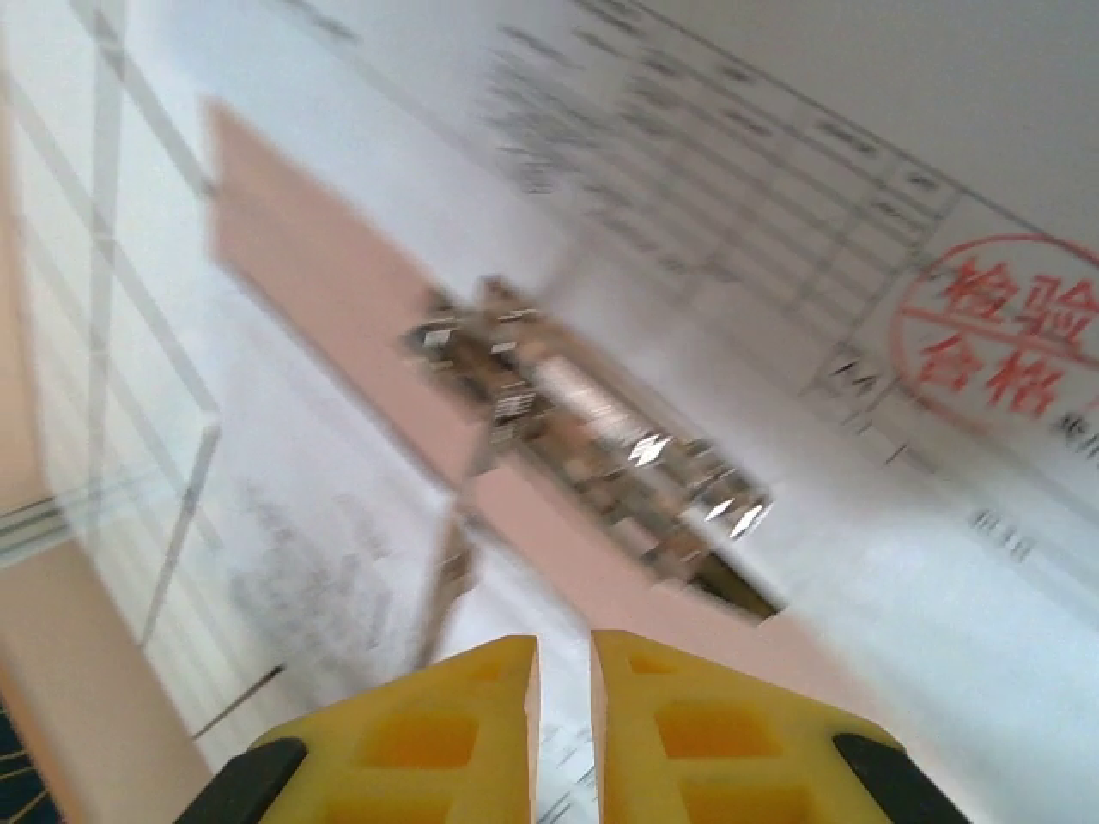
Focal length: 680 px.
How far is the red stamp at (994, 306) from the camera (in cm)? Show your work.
Actual span ≈ 2.4 cm
Opposite edges: (994, 237), (994, 428)
Apparent span = 428 - 237 = 191 px
Depth = focal length * actual span / apparent span = 680 * 2.4 / 191 = 8.5 cm
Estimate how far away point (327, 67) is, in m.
0.15
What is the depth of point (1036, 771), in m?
0.10
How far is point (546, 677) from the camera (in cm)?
18.1
